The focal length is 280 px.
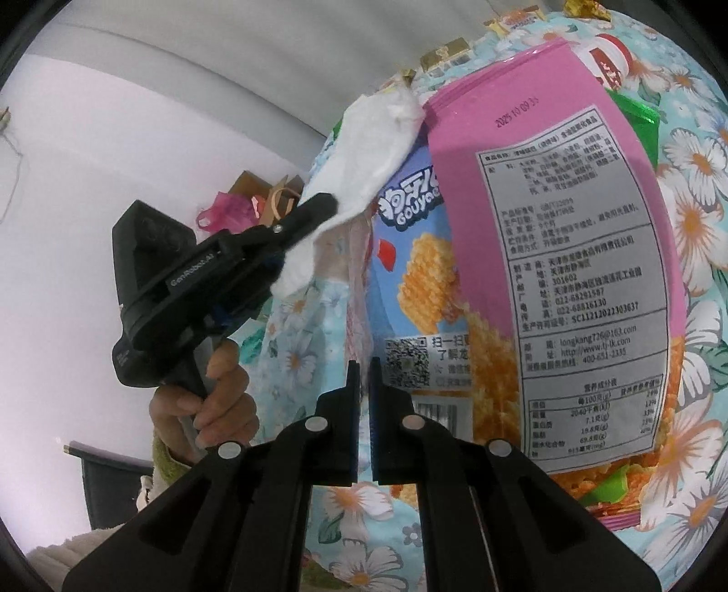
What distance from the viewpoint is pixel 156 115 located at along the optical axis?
64.9 centimetres

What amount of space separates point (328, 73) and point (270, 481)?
3.682ft

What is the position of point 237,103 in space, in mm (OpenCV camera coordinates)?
(-480, -755, 804)

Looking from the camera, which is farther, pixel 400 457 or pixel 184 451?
pixel 184 451

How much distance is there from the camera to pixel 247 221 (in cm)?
101.7

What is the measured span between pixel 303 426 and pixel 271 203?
97.1 centimetres

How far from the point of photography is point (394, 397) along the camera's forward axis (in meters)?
0.098

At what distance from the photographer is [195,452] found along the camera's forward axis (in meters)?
0.158

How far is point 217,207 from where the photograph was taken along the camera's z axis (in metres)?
0.966

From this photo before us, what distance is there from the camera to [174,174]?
86.3cm

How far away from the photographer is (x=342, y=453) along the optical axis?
2.85 inches

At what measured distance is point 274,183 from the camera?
1.112 meters

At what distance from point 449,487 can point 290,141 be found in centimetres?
123.5

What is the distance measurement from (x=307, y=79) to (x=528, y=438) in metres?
1.140

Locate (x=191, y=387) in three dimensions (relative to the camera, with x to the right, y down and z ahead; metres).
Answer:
(-0.122, 0.062, 0.167)

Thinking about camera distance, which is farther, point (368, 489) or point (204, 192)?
point (204, 192)

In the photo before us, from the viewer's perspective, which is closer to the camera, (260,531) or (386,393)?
(260,531)
